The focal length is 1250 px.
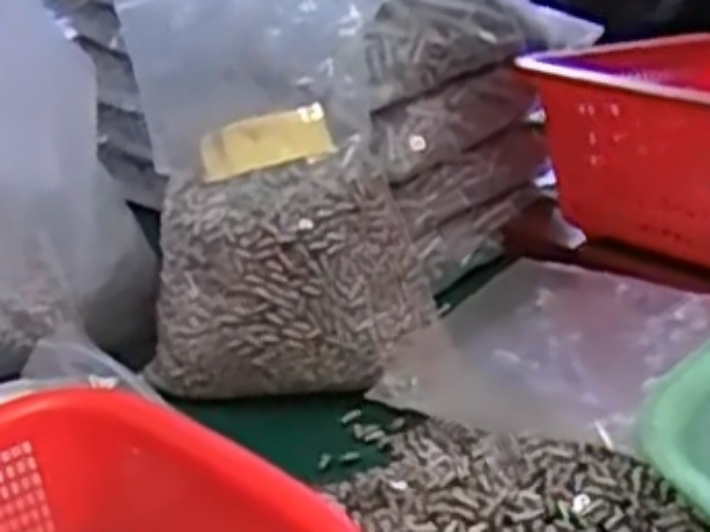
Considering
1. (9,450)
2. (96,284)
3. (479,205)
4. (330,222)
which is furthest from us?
(479,205)

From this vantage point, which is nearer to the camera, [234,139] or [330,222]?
[330,222]

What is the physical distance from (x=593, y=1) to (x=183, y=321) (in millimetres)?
638

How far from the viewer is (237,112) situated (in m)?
0.657

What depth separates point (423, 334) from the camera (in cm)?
63.5

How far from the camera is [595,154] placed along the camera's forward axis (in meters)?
0.706

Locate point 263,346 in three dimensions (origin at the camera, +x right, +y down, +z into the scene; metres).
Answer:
(-0.045, 0.040, 0.614)

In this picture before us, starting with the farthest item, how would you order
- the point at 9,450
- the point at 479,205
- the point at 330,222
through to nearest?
1. the point at 479,205
2. the point at 330,222
3. the point at 9,450

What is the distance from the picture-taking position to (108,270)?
0.649 meters

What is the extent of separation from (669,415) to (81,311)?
1.061 ft

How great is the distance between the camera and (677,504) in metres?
0.519

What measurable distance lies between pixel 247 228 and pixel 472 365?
13.2 centimetres

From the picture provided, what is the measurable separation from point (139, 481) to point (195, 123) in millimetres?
219

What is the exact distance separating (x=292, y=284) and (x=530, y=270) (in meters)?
0.156

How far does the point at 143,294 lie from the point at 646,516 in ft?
1.023

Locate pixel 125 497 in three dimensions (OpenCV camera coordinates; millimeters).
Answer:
(-96, 97, 517)

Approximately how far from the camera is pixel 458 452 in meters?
0.573

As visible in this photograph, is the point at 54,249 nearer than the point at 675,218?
Yes

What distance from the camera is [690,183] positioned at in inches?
27.63

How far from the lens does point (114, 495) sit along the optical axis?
0.517 metres

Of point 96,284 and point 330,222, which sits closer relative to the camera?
point 330,222

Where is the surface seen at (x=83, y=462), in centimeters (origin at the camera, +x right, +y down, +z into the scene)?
(-11.2, 8.2, 51.1)

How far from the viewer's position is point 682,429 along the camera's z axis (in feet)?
1.490
